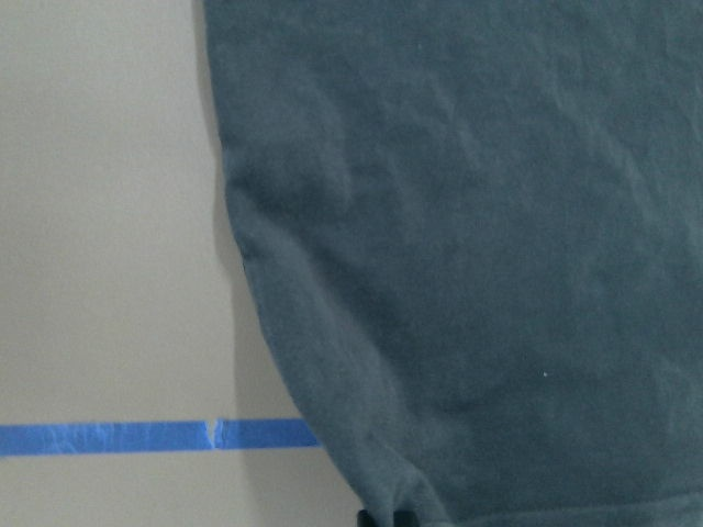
From point column 126, row 126, how far is point column 393, row 56 in centimeters? Answer in JSON.
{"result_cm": 10.2}
What distance is there between point column 650, row 254 and point column 402, row 360 in centimeters? Answer in JSON.
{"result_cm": 11.5}
Which is farther from the spot the photo was taken from, point column 694, row 34 or point column 285, row 404? Answer in JSON.
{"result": "point column 694, row 34"}
Distance between point column 210, row 171 and point column 285, row 404 please
Measure in centimeters. Answer in JSON.
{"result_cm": 8.8}
please estimate depth for point column 210, row 171
Measure in centimeters. Answer in JSON.
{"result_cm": 18.5}
depth of point column 126, row 126
Measure in centimeters. Answer in JSON.
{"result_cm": 18.1}
Distance of point column 402, row 360 from the lens in centimeters? Answer in JSON.
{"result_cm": 18.7}
